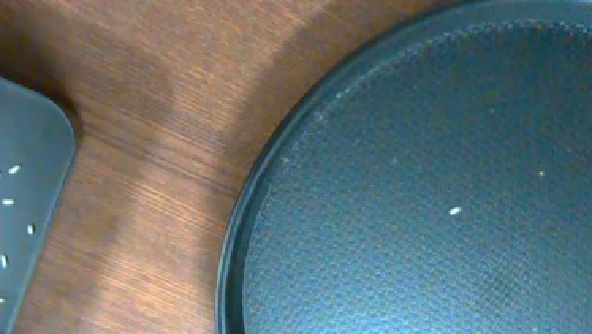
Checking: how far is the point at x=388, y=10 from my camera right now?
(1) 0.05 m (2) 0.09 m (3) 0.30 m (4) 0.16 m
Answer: 3
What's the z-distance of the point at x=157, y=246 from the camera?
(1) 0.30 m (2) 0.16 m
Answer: 1
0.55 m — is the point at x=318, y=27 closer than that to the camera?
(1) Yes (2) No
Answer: 1
